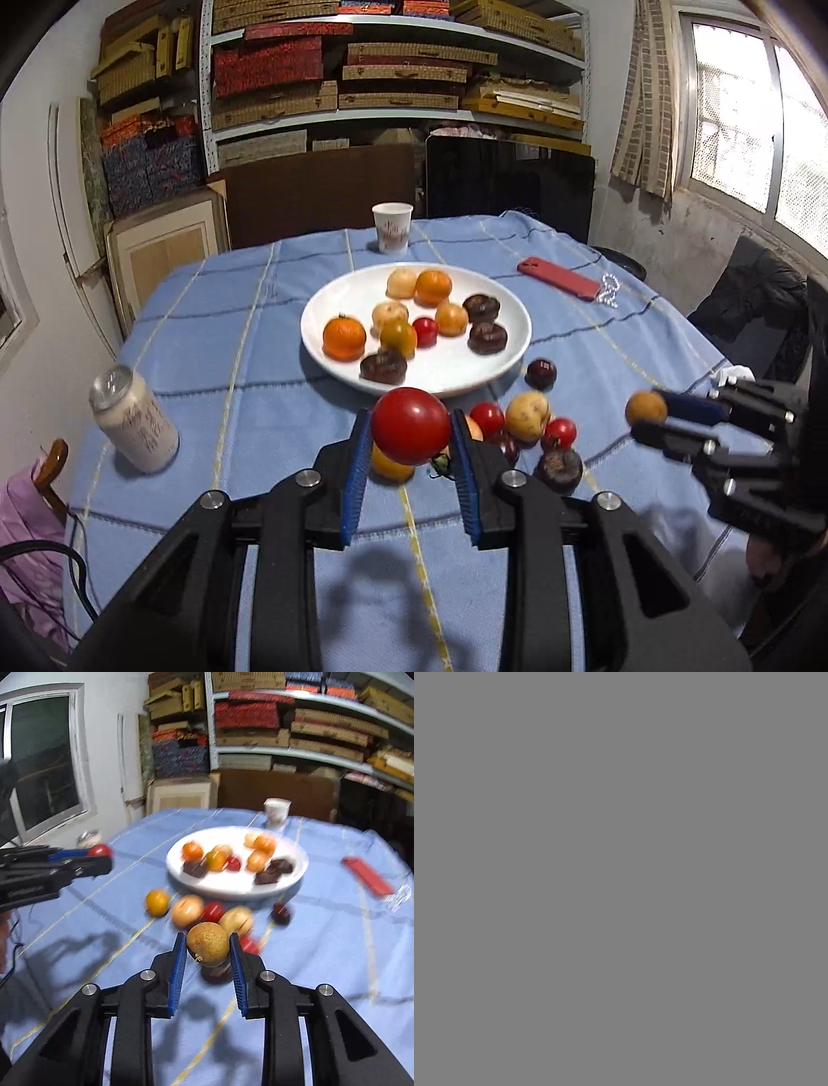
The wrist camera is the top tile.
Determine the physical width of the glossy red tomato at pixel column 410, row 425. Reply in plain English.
Edge to edge, the glossy red tomato at pixel column 410, row 425 spans 2.9cm.
